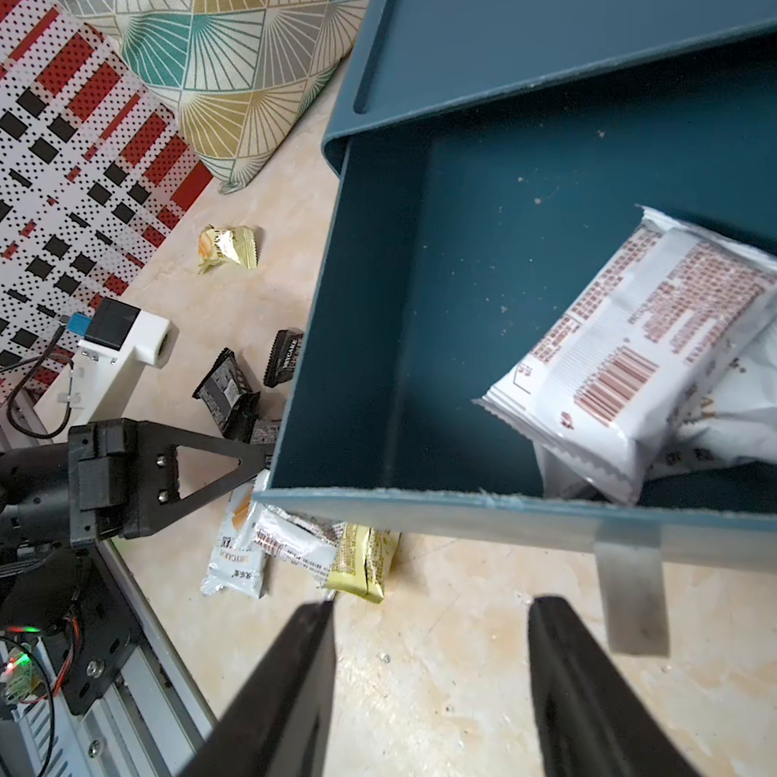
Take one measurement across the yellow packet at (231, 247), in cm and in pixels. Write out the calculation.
Physical size ≈ 6.3 cm
Opposite edges: (198, 250), (256, 246)
Size in the image = √((256 − 198)² + (250 − 246)²) = 58 px
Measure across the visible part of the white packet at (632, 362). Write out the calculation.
Physical size ≈ 7.6 cm
Opposite edges: (555, 454), (735, 241)
Size in the image = √((735 − 555)² + (454 − 241)²) = 279 px
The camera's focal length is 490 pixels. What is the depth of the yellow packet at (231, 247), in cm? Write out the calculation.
Depth = focal length × physical size ÷ size in the image = 490 × 6.3 ÷ 58 = 53.2 cm
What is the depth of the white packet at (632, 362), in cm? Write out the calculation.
Depth = focal length × physical size ÷ size in the image = 490 × 7.6 ÷ 279 = 13.3 cm
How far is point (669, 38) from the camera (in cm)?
12.5
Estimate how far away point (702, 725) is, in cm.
23.8
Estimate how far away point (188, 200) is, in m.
0.699
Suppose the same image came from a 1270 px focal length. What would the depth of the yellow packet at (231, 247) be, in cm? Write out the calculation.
Depth = focal length × physical size ÷ size in the image = 1270 × 6.3 ÷ 58 = 137.9 cm
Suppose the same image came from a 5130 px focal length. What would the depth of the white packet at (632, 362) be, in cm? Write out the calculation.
Depth = focal length × physical size ÷ size in the image = 5130 × 7.6 ÷ 279 = 139.7 cm
